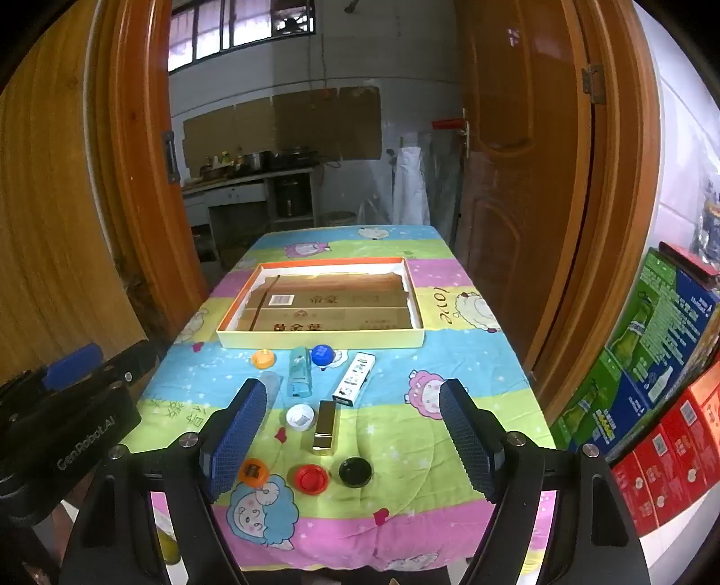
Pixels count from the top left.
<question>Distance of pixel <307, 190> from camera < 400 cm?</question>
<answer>yes</answer>
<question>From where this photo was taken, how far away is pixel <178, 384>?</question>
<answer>That's 32.8 cm.</answer>
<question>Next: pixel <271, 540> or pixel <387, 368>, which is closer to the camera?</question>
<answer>Going with pixel <271, 540>.</answer>
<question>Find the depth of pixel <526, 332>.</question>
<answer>71.7 cm from the camera.</answer>
